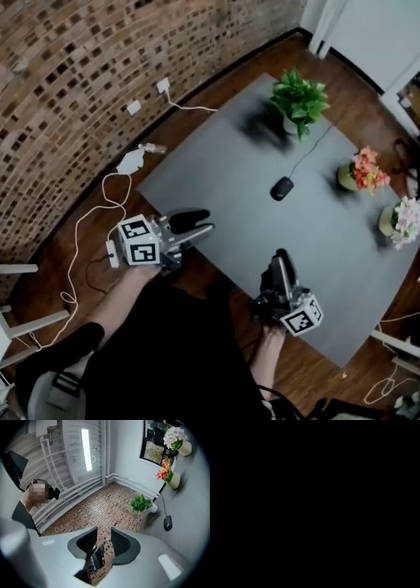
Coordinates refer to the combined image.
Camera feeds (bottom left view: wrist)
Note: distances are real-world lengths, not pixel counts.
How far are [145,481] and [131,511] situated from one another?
4.683ft

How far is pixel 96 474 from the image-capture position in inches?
88.63

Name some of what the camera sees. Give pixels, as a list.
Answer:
- mouse (167, 523)

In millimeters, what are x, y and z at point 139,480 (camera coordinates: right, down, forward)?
(1463, -960, 1749)

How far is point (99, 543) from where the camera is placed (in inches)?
34.77

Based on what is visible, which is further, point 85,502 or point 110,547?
point 85,502

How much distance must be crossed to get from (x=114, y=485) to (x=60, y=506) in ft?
8.21

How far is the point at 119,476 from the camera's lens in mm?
2098

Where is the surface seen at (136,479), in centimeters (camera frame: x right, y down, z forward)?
(135.4, -102.9, 180.0)

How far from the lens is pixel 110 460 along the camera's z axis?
1.95 metres

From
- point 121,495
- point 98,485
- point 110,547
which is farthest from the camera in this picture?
point 98,485

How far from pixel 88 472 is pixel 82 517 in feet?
5.97

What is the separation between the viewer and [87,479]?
1.65 meters

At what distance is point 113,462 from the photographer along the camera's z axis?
76.89 inches

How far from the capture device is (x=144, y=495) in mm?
1993

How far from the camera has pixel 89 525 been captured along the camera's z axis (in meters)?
1.14

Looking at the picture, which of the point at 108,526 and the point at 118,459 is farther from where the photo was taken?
the point at 118,459

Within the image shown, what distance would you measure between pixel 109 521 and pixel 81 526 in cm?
74.3
